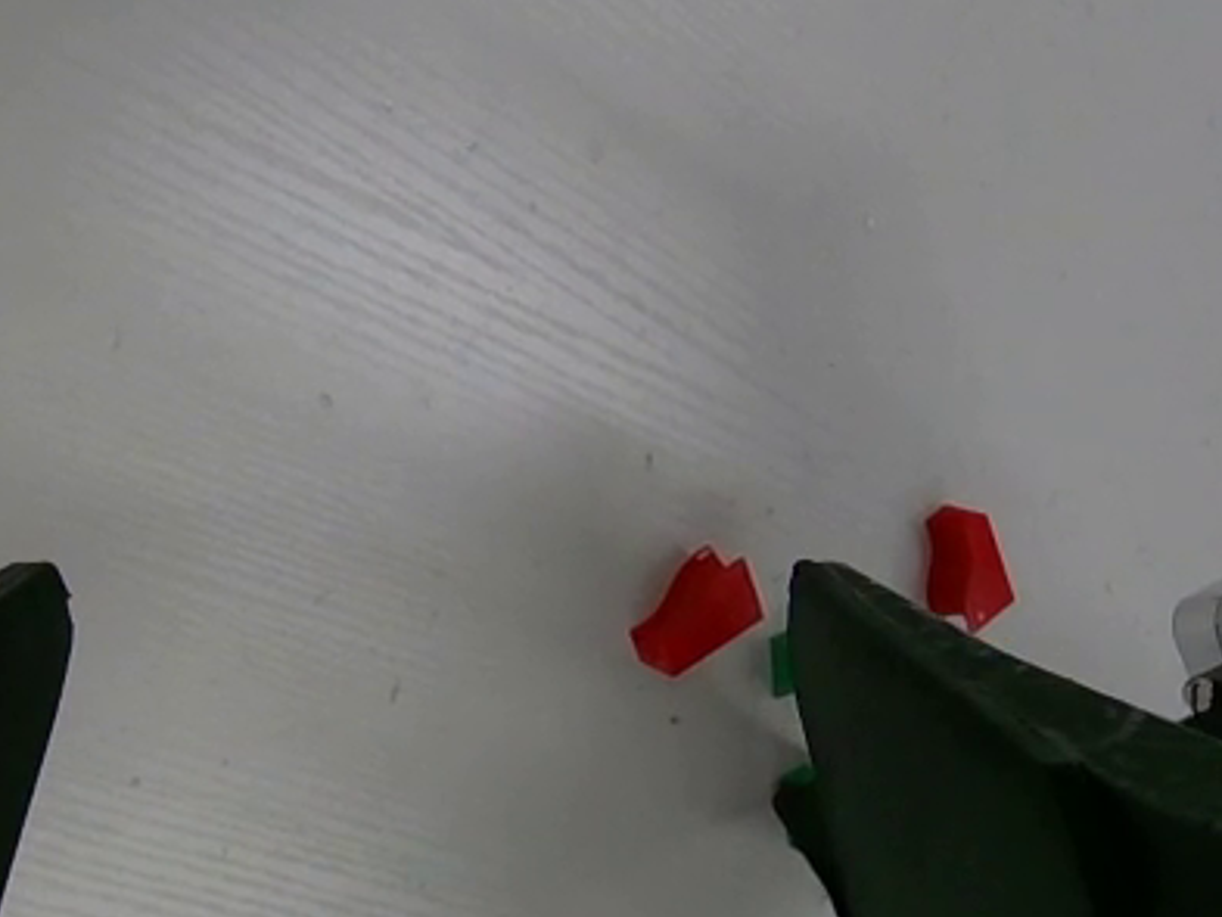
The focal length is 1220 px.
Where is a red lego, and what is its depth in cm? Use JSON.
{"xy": [710, 607], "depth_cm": 31.5}
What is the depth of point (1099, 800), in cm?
7.7
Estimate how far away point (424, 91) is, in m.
0.276
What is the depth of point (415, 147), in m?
0.277
